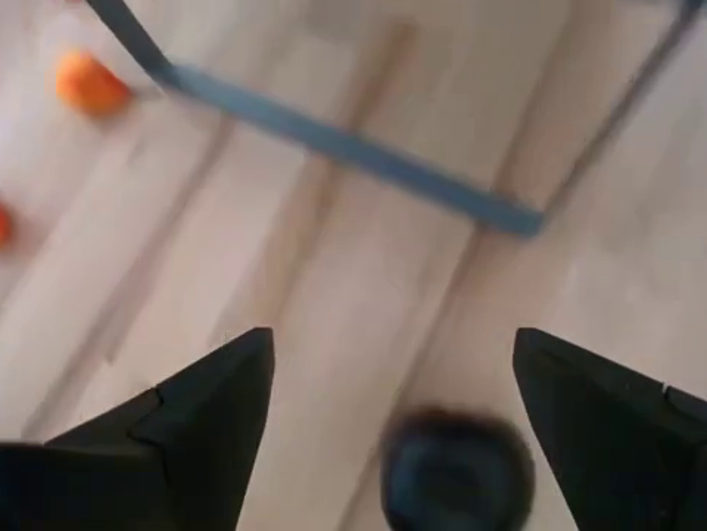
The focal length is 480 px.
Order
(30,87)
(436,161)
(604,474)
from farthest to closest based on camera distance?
(30,87) → (436,161) → (604,474)

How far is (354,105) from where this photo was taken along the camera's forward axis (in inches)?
9.74

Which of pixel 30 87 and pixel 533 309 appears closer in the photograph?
pixel 533 309

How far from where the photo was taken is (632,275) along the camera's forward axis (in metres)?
0.209

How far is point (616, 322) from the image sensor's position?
20.5 centimetres

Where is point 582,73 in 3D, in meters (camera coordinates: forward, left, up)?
(0.236, -0.114, 0.095)

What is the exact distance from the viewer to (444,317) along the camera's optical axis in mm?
214

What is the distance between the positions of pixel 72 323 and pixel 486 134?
0.227 metres

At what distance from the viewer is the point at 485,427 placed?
0.200 m

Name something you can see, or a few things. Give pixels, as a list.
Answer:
- dark round fruit (457, 472)

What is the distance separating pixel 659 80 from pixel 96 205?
29.4 centimetres

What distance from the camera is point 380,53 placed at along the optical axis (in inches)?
9.98

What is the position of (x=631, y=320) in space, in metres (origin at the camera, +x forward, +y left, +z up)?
(0.204, -0.120, -0.024)

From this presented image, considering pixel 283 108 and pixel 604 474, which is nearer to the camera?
pixel 604 474

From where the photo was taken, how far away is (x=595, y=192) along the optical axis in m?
0.220

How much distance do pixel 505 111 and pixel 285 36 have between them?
0.129 metres

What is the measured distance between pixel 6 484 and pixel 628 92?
0.271 meters

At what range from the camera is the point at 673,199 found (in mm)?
215
